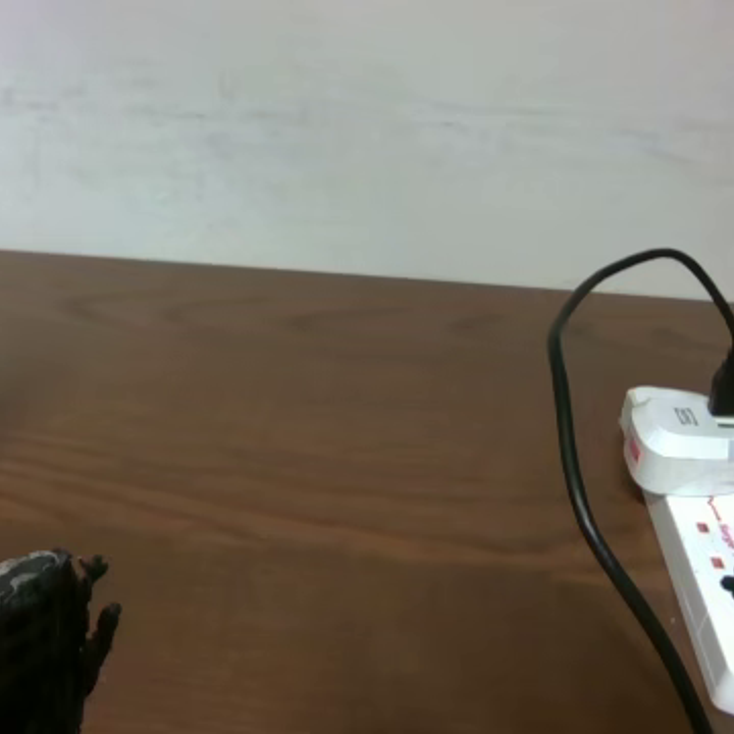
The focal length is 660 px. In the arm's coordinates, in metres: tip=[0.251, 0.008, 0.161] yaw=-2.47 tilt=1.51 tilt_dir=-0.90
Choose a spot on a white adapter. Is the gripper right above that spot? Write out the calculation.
White adapter: at (700, 457)
Where the gripper would land: below the image
Gap right in the image ~ 0.144 m
Gap up in the image ~ 0.193 m
Image right, in the arm's axes = (cos(yaw), sin(yaw)) = (cos(-2.47), sin(-2.47)) = (-0.783, -0.622)
Image up, in the arm's axes = (-sin(yaw), cos(yaw)) = (0.622, -0.783)
Move = gap right * image right + gap up * image up = 0.144 * (-0.783, -0.622) + 0.193 * (0.622, -0.783) = (0.007, -0.241) m
Goal = tip + move = (0.251, 0.008) + (0.007, -0.241) = (0.258, -0.233) m
Length of the move = sqrt(0.007**2 + (-0.241)**2) = 0.241 m
Lined up (within 0.02 m)? 0.241 >= 0.02, so no
